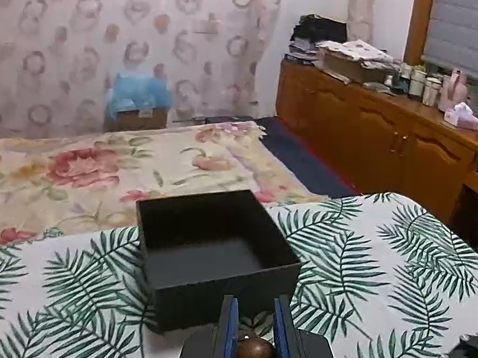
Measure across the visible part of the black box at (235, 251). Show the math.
Actual span: about 14.7 cm
Edge pixels: (144, 267), (287, 243)
Span in the image = sqrt((287 - 144)^2 + (267 - 243)^2) = 145 px
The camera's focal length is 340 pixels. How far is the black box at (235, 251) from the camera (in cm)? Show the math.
Distance from the camera = focal length * actual span / span in the image = 340 * 14.7 / 145 = 34.5 cm
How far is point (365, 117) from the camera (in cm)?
166.4
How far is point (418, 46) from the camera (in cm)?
171.2
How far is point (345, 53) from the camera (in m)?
1.636
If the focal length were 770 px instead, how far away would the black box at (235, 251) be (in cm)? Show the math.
Distance from the camera = focal length * actual span / span in the image = 770 * 14.7 / 145 = 78.1 cm
